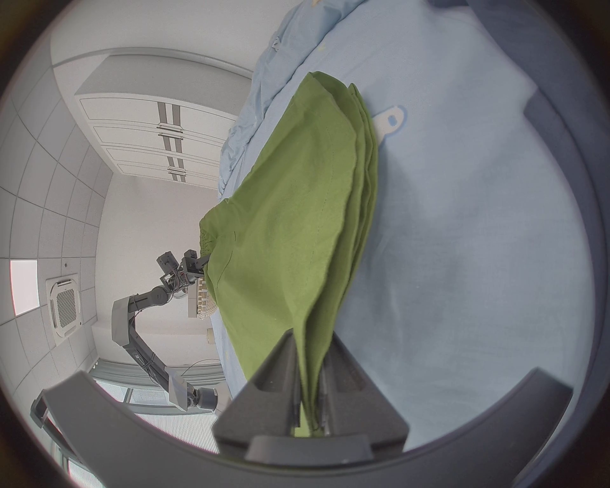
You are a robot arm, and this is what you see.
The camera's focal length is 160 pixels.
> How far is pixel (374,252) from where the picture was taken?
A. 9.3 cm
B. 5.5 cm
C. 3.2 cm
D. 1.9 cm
A. 9.3 cm
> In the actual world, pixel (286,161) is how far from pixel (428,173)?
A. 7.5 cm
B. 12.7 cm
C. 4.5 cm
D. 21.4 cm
B. 12.7 cm
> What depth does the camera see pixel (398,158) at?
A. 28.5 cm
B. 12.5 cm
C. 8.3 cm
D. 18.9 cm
C. 8.3 cm
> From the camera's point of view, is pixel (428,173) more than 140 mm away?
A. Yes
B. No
B. No
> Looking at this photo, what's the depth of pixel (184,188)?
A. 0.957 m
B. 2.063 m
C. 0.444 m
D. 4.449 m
B. 2.063 m
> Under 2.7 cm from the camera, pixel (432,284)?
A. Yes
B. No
B. No
